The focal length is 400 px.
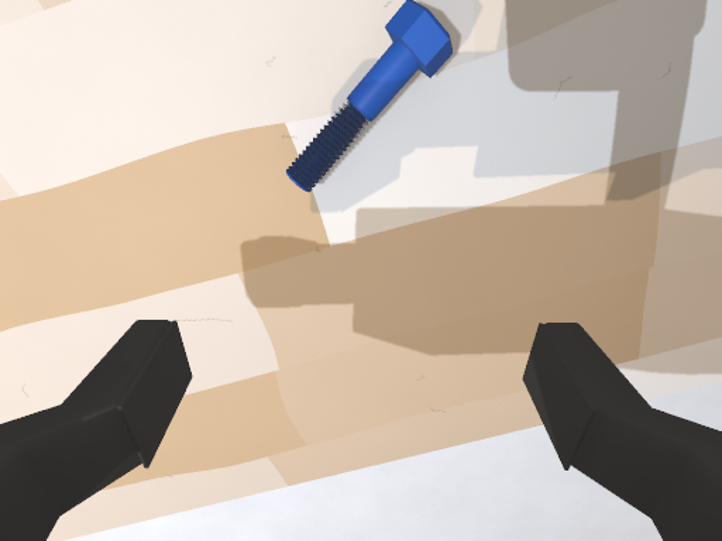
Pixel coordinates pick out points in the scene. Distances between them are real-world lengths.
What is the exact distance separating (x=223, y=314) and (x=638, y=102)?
15.7cm

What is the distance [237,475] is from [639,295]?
194 millimetres

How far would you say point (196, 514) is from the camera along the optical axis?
0.668 ft

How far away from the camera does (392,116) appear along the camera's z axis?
12.2cm

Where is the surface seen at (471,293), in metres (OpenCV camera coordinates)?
(0.042, 0.009, 0.154)

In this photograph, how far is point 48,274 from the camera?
138mm

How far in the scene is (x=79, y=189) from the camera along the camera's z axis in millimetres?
126

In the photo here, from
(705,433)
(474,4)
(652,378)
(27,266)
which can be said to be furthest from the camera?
(652,378)

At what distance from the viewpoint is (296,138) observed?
124 millimetres

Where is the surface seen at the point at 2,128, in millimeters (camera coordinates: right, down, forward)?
(-105, -41, 117)

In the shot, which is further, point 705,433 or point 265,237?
point 265,237

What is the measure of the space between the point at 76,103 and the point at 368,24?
0.086 meters

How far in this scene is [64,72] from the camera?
112mm

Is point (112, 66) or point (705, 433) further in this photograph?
point (112, 66)

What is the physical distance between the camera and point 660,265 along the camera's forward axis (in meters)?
0.153

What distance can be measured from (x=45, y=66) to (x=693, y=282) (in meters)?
0.231

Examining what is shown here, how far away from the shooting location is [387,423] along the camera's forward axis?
0.182 metres

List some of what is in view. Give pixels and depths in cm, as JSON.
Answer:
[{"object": "bolt", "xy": [377, 89], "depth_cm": 10.7}]
